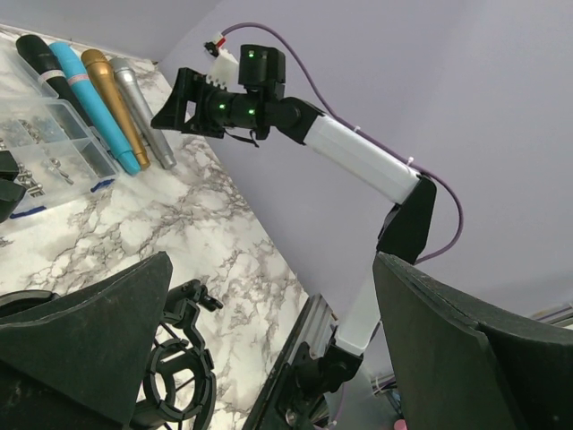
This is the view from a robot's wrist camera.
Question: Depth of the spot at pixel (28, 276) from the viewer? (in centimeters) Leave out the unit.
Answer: 37.9

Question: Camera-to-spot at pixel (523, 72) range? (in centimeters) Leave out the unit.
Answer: 69.0

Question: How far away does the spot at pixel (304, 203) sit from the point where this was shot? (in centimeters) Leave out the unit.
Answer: 89.9

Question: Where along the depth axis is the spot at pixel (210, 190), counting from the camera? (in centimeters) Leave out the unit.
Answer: 78.7

